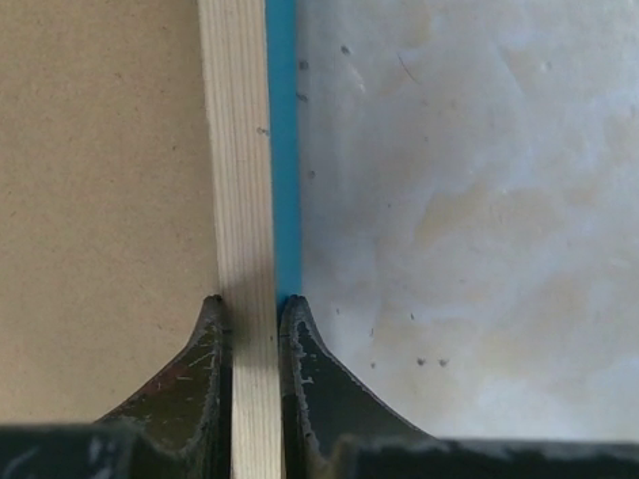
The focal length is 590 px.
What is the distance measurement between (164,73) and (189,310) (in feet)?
0.209

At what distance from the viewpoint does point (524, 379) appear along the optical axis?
15.0cm

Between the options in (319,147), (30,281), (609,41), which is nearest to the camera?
(609,41)

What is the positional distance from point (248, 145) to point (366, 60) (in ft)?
0.111

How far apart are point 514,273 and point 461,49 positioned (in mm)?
53

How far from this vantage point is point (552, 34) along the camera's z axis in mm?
121

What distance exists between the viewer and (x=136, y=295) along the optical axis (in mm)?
163

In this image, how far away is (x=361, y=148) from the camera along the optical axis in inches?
5.48

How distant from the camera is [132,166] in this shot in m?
0.151

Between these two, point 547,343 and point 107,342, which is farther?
point 107,342

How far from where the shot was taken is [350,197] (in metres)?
0.144

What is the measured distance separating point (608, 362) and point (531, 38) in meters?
0.077

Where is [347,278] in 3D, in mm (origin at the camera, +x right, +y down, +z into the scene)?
(7, 10, 152)

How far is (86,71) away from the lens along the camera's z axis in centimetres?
14.4

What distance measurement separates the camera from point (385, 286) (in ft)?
0.493

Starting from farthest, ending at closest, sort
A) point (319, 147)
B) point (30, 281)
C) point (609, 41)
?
point (30, 281), point (319, 147), point (609, 41)

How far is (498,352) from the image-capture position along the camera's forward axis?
0.149 metres

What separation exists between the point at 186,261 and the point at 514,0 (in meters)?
0.100

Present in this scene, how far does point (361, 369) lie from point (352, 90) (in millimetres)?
74

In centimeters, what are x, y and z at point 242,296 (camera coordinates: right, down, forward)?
(-1.7, 1.3, 13.0)

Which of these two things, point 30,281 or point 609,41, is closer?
point 609,41

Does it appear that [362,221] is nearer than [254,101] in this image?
No

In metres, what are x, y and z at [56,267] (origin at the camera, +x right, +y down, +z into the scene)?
(-0.076, 0.008, 0.165)
